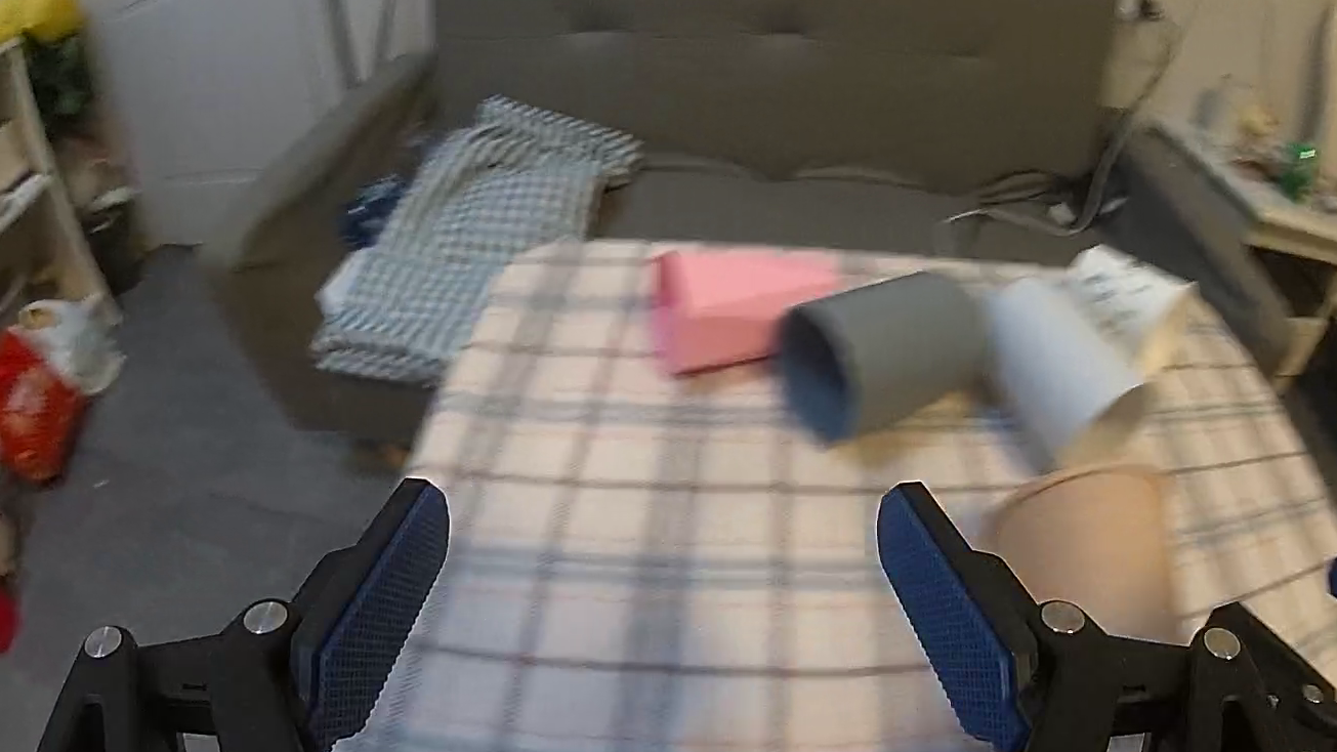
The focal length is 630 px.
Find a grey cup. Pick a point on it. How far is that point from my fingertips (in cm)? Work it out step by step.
Where the fingertips would meet: at (659, 483), depth: about 13.1 cm
Grey cup: at (869, 354), depth: about 26.8 cm
Forward = object depth - fingertip depth = 26.8 - 13.1 = 13.7 cm
Right of the fingertips: about 9.2 cm
Down from the fingertips: about -1.9 cm
Total distance = sqrt(forward^2 + right^2 + down^2) = sqrt(13.7^2 + 9.2^2 + (-1.9)^2) = 16.6 cm
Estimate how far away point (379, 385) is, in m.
0.685
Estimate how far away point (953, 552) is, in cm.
8.5
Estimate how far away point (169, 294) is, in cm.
127.7
